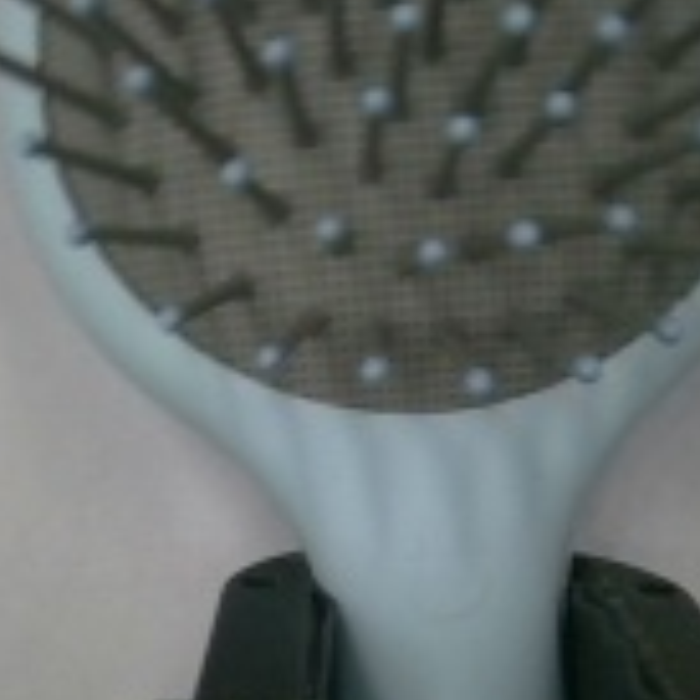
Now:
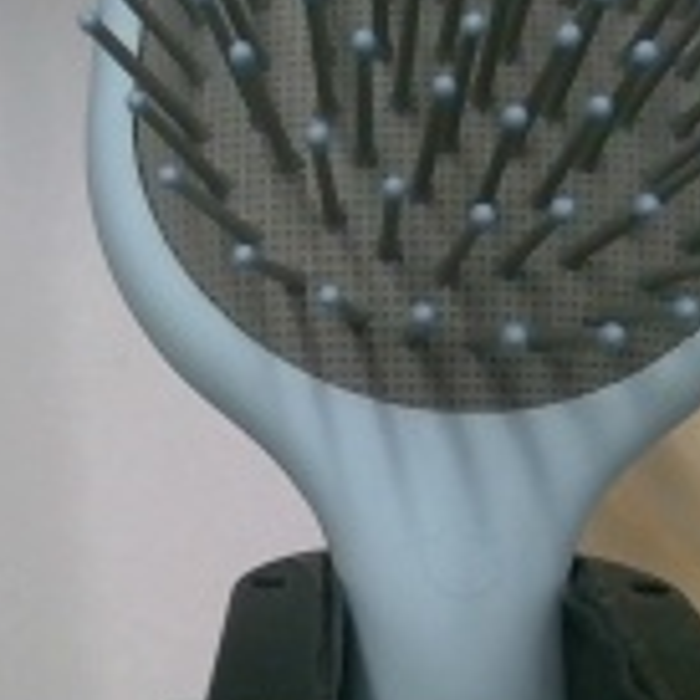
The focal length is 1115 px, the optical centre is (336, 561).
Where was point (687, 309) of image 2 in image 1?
moved
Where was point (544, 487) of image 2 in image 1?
moved
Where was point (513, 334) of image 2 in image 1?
moved
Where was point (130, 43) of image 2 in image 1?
moved
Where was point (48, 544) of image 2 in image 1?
out of view
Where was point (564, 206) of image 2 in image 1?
moved
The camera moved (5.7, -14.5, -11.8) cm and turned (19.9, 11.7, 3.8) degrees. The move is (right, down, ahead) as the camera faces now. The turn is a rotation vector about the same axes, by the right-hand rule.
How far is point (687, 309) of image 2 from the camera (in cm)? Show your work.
Match in image 1: it moved, so can't triangulate
Depth ~ 9.1 cm
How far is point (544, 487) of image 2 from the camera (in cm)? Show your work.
Match in image 1: it moved, so can't triangulate
Depth ~ 9.1 cm
